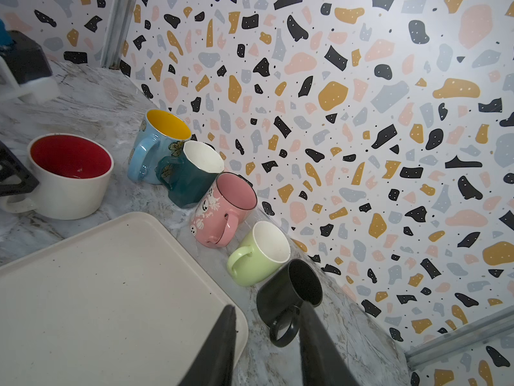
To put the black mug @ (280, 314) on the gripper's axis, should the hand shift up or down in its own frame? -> down
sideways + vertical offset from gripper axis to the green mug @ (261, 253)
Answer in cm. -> 0.8 centimeters left; 15.4 centimeters down
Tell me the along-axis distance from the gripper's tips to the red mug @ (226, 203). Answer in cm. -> around 24.9 centimeters
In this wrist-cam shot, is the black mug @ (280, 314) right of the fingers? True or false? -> true
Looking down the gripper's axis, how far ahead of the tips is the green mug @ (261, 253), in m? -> around 0.207 meters
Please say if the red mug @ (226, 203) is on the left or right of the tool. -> left
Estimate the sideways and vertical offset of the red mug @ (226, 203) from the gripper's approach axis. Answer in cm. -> 6.4 centimeters left; 8.9 centimeters down
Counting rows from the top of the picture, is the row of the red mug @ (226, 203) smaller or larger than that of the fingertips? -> smaller
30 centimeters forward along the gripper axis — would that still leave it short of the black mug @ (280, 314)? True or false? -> false
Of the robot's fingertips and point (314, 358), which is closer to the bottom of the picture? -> point (314, 358)
